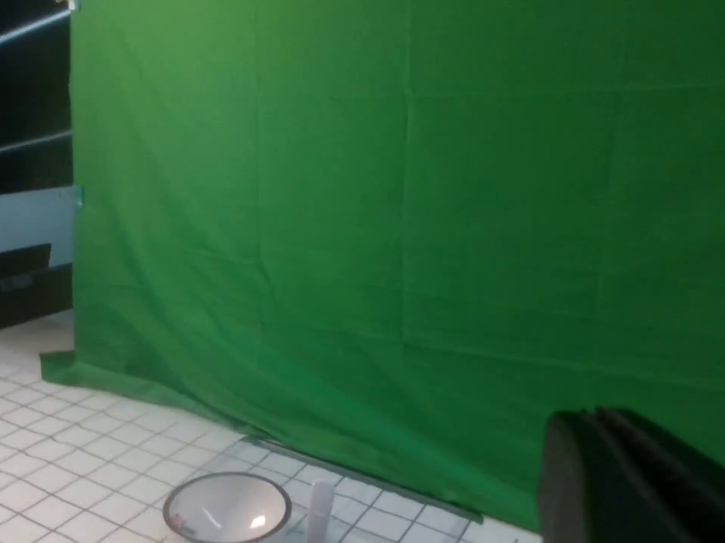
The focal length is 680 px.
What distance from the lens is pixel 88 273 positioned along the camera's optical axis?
0.935 m

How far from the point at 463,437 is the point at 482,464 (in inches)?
1.34

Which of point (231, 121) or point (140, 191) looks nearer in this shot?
point (231, 121)

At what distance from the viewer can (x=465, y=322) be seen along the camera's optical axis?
0.698m

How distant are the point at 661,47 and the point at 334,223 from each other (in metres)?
0.351

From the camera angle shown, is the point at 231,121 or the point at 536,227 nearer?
the point at 536,227

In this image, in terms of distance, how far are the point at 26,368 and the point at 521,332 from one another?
711mm

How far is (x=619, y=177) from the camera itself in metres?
0.606

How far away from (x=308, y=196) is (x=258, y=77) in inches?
5.66

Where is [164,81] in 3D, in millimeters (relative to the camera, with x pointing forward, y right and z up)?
(829, -240, 231)

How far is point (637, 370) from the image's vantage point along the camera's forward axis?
0.629 m

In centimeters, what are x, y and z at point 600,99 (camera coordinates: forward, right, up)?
(60.3, 20.4, 14.8)

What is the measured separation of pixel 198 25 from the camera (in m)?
0.789

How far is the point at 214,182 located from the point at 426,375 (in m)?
0.341

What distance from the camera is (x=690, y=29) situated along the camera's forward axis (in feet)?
1.842

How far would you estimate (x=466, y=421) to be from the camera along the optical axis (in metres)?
0.717

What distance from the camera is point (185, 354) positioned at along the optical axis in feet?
2.879

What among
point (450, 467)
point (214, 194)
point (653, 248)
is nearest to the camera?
point (653, 248)

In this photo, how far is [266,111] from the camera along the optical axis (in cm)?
76.7

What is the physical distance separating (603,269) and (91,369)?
2.232 ft

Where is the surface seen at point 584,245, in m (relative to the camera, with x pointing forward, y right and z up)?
(0.631, 0.201, 0.024)

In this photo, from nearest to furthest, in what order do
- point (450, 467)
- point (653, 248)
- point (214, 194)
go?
1. point (653, 248)
2. point (450, 467)
3. point (214, 194)
